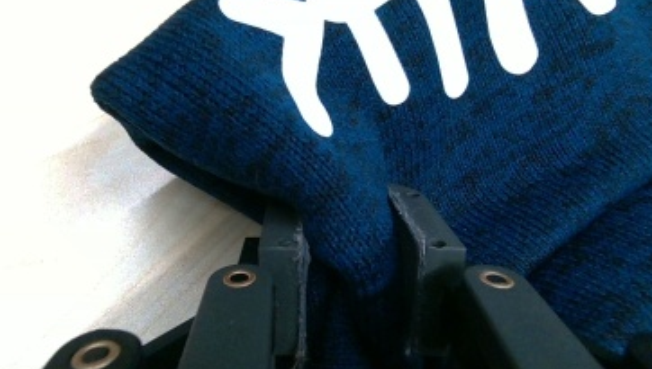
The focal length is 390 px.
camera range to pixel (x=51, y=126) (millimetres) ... 111
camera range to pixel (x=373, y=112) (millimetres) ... 106
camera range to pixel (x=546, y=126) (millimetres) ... 136
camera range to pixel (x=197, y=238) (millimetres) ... 109
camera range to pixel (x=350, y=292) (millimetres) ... 86
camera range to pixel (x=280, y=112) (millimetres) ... 79
